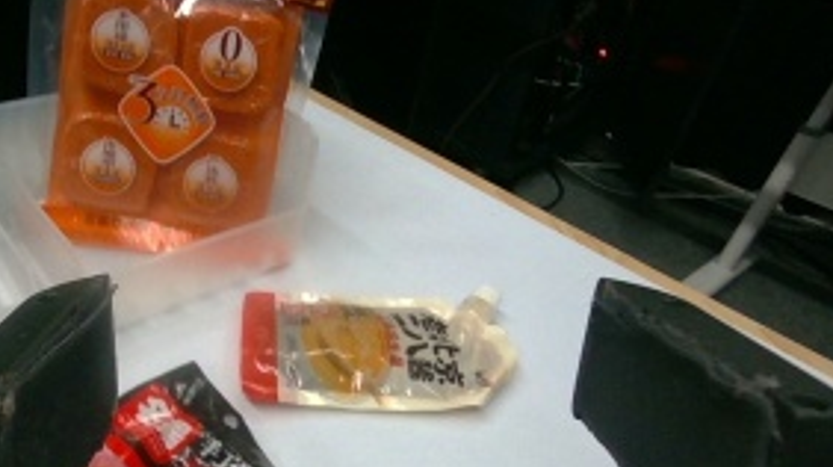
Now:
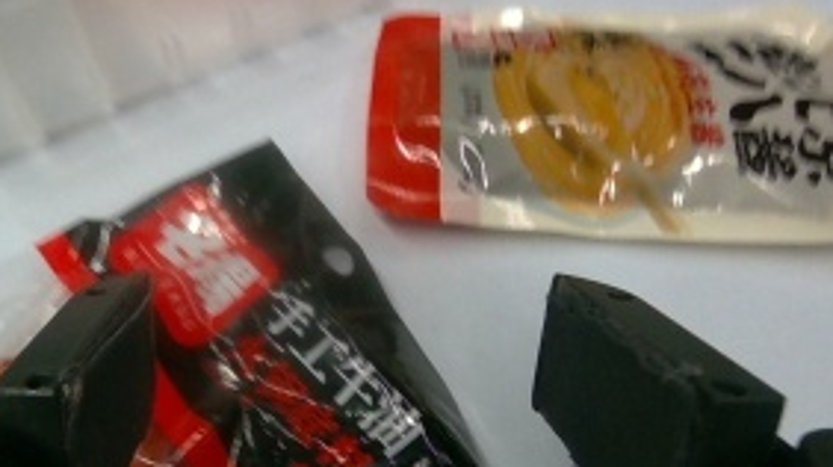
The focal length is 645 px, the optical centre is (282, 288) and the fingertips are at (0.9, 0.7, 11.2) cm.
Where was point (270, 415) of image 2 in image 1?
out of view
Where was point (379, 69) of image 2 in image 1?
[244, 324]
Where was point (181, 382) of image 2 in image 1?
out of view
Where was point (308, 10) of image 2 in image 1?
[203, 284]
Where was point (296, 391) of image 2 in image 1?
out of view
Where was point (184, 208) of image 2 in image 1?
[150, 395]
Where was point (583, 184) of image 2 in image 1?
[344, 383]
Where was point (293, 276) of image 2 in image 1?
[210, 428]
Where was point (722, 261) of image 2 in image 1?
[406, 419]
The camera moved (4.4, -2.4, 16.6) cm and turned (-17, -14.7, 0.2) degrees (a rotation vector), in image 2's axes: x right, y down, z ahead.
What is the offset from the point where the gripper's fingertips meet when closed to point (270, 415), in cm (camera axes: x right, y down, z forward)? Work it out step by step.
In image 1: out of view, so can't triangulate
Depth by eye ≈ 13.5 cm
Right of the camera = (x − centre x) × depth / focal length = (270 − 282) × 13.5 / 645 = -0.3 cm
Down from the camera = (y − centre y) × depth / focal length = (415 − 288) × 13.5 / 645 = 2.7 cm
Offset = (right, down, depth) − fingertips = (-0.3, 2.7, 13.5) − (0.9, 0.7, 11.2) = (-1.2, 2.0, 2.3) cm
If I closed now, would that point be between the fingertips? no
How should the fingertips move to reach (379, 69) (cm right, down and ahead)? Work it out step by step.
In image 1: (244, 324)
Lens distortion: small
Corrected for the turn = (244, 324) rotated by (17, 14.7, -0.2) degrees = (414, 127)
Shift in y = 127 − 69 = 58 px
Pixels from centre = 127 − 288 = -161 px
Depth = (focal length × move down − pixels from centre × move ahead) / shift = (645 × (-2.4) − (-161) × 16.6) / 58 = (-1548 − (-2672.6)) / 58 = 1124.6 / 58 = 19.4 cm
Right of the camera = (x − centre x) × depth / focal length = (379 − 282) × 19.4 / 645 = 2.9 cm
Down from the camera = (y − centre y) × depth / focal length = (69 − 288) × 19.4 / 645 = -6.6 cm
Offset = (right, down, depth) − fingertips = (2.9, -6.6, 19.4) − (0.9, 0.7, 11.2) = (2.0, -7.3, 8.2) cm
If I closed now, would that point be between the fingertips? no
